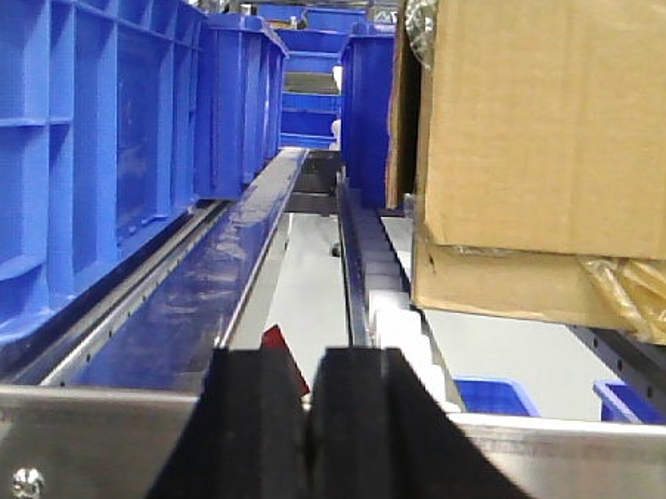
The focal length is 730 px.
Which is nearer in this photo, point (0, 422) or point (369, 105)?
point (0, 422)

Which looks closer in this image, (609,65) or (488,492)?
(488,492)

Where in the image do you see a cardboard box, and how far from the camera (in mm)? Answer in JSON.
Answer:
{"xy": [586, 96], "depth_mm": 332}

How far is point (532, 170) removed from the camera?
0.341m

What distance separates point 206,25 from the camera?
0.622 m

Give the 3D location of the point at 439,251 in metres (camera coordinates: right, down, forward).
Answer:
(0.053, 0.001, 0.367)

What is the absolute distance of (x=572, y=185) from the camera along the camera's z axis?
340 mm

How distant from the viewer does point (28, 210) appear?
0.277 meters

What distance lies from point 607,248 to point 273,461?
0.958 feet

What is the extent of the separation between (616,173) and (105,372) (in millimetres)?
239

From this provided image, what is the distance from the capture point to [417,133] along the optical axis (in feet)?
1.225

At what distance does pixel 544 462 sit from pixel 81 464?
120 mm

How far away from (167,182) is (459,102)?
0.258m

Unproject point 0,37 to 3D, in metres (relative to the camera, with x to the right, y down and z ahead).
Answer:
(-0.116, -0.074, 0.248)

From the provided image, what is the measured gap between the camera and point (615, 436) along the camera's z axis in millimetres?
196

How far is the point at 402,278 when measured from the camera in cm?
43.2

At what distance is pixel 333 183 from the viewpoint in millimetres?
1092

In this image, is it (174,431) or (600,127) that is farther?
(600,127)

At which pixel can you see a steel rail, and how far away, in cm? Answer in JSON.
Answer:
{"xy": [12, 464], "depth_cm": 18.9}
